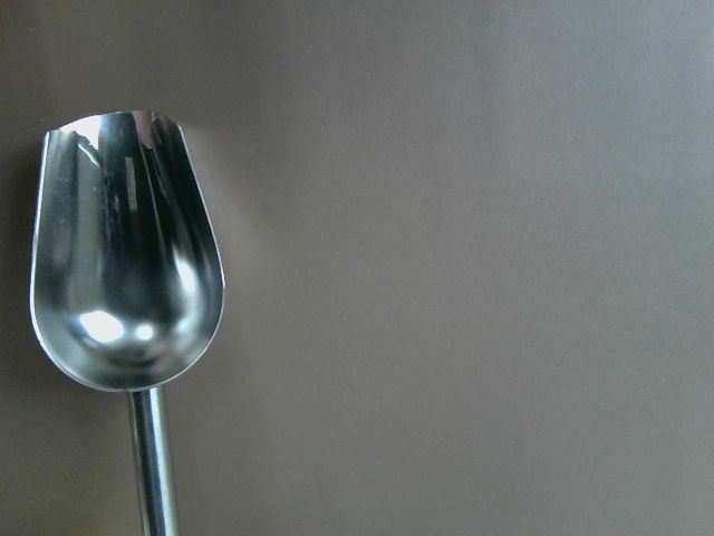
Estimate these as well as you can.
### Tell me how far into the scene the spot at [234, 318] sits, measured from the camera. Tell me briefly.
Maybe 30.8 centimetres.

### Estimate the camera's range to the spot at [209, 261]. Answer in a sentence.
The depth is 27.0 centimetres.

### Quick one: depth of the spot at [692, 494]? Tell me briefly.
Estimated at 35.3 centimetres.

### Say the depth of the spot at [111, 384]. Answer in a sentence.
Its depth is about 25.8 centimetres.

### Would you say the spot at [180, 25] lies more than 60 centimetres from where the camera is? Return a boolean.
false

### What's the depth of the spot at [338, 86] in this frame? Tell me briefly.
Around 29.1 centimetres.

